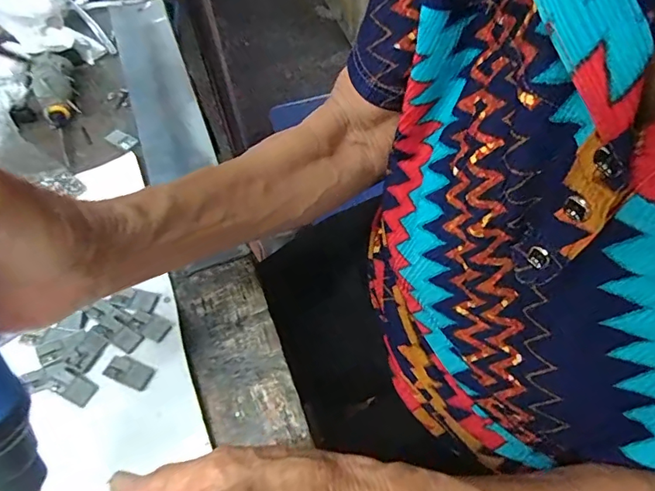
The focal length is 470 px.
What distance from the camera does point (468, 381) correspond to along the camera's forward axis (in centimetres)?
29.4

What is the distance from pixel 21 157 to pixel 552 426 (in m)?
0.421

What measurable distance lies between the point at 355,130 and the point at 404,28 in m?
0.078

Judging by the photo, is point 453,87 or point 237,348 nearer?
point 453,87

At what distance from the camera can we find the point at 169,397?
27.5 centimetres

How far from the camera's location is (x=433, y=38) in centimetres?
21.8

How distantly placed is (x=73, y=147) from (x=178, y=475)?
302 millimetres

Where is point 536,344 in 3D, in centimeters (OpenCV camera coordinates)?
(10.8, 5.1, 23.2)

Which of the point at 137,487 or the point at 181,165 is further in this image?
the point at 181,165

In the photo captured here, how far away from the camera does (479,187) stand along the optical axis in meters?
0.221

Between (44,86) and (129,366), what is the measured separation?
0.265m

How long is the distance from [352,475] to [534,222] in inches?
5.59

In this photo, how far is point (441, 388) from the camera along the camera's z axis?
0.311 m

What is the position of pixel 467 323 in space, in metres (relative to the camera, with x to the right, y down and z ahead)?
(0.083, 0.046, 0.271)

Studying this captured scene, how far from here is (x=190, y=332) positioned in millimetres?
304

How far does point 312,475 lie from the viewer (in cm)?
19.5

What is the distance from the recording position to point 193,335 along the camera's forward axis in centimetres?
30.3

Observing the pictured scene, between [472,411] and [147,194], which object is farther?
[472,411]

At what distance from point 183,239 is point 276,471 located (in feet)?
0.365

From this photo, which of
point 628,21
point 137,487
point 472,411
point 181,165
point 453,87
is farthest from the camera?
point 181,165

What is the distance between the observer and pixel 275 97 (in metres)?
1.480

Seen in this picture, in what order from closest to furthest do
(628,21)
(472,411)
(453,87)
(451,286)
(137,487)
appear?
(628,21), (137,487), (453,87), (451,286), (472,411)

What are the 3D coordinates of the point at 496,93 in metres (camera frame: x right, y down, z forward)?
(0.076, -0.068, 0.203)
